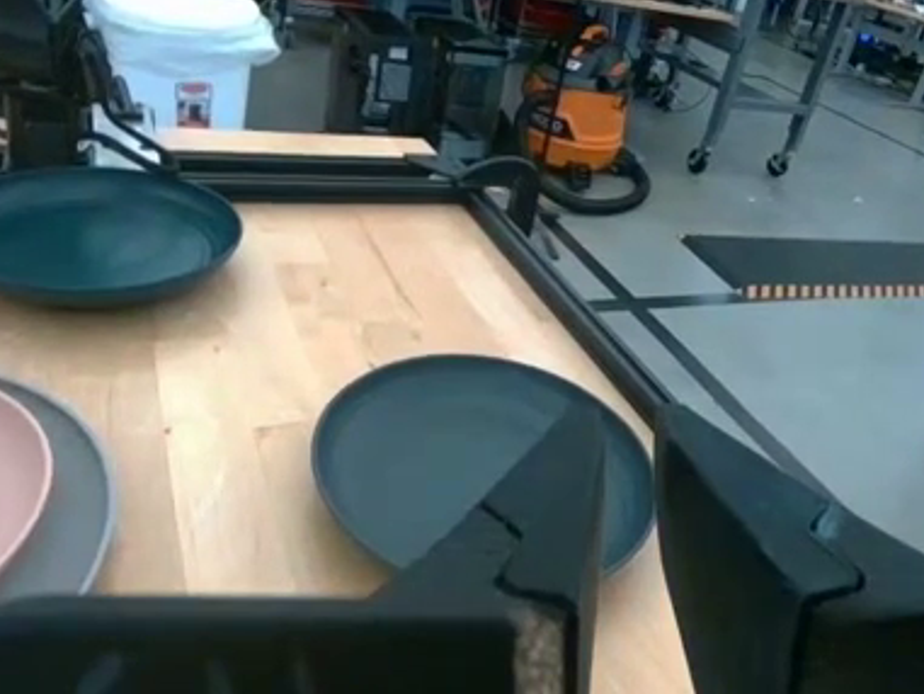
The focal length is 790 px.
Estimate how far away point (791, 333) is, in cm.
253.7
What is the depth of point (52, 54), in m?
0.578
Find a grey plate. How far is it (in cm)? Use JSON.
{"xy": [54, 566], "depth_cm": 33.3}
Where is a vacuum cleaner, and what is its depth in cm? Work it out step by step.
Position in the image: (573, 112)
Opposite edges: (518, 133), (628, 115)
Size in pixels = sqrt((628 - 518)^2 + (133 - 115)^2) = 111 px
True size: about 47.8 cm
Depth = focal length * true size / size in pixels = 790 * 47.8 / 111 = 340.2 cm
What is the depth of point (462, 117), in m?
3.036
